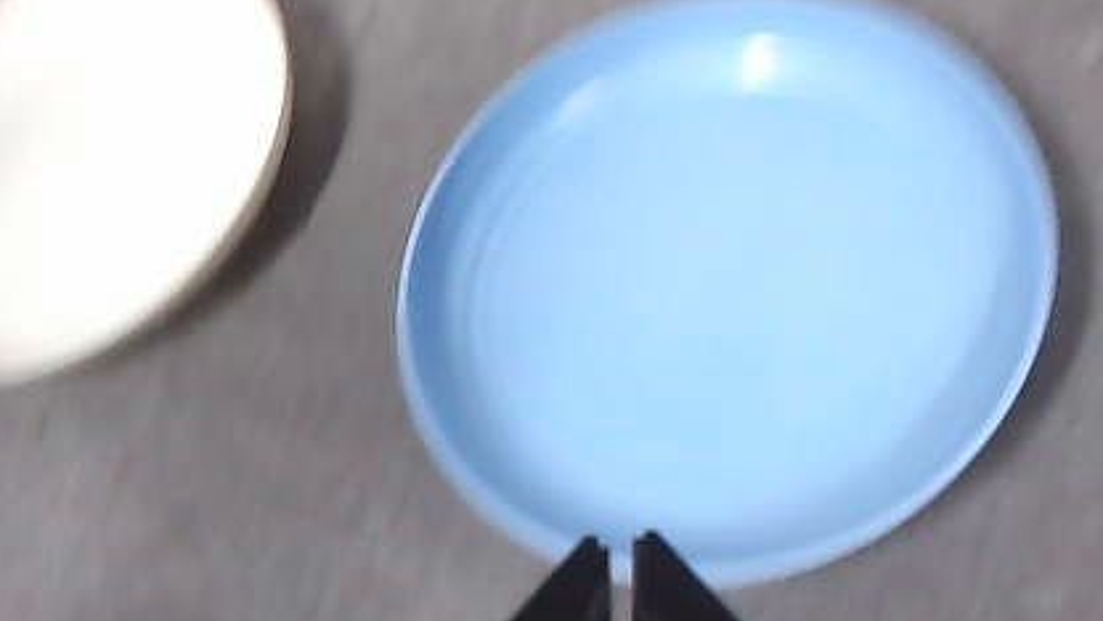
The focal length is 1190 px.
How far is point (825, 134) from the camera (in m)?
0.389
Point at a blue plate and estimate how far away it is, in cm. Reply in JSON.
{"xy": [727, 285], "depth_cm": 37.7}
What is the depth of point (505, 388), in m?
0.382
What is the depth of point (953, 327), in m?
0.347
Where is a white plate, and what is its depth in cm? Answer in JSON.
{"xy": [72, 157], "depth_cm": 48.9}
